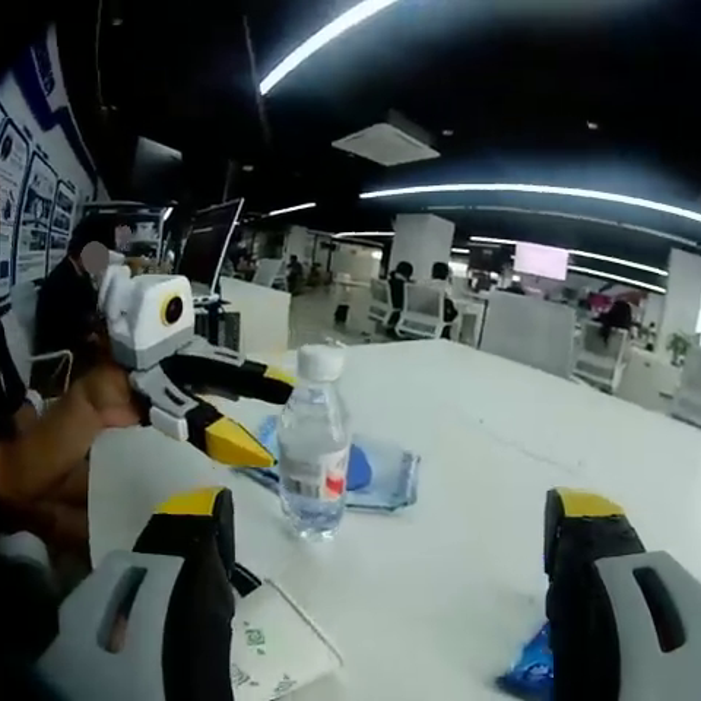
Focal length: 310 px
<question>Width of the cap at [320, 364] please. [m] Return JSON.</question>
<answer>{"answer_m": 0.031}</answer>
